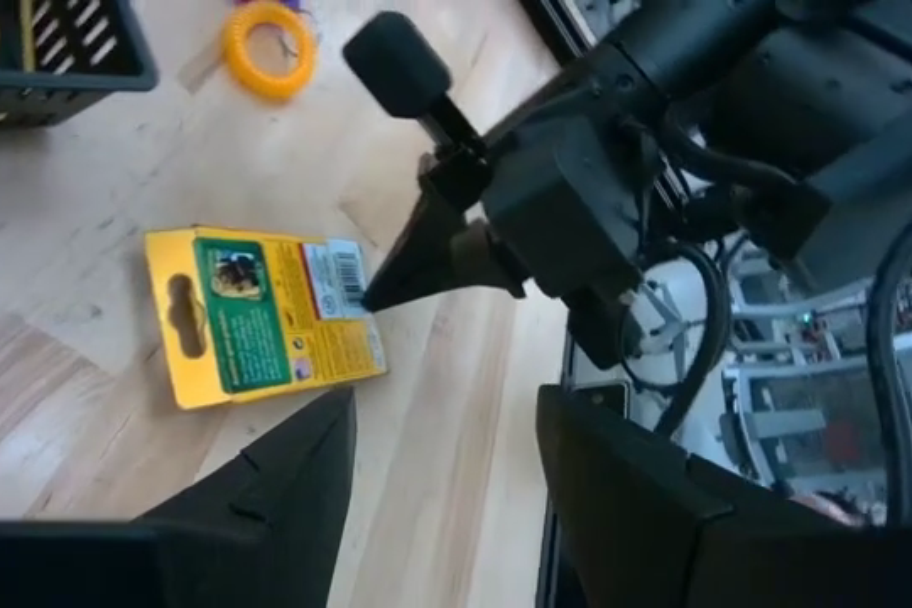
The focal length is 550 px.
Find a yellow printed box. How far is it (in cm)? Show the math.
Pixel: (267, 323)
Opposite edges: (250, 231), (282, 392)
Size in the image = √((282 − 250)² + (392 − 231)²) = 164 px
Physical size ≈ 7.1 cm
Depth = focal length × physical size ÷ size in the image = 550 × 7.1 ÷ 164 = 23.8 cm
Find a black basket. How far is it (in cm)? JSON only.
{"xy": [95, 59], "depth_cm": 18.4}
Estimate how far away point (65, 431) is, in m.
0.179
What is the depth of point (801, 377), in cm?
213.4
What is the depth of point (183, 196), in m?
0.235
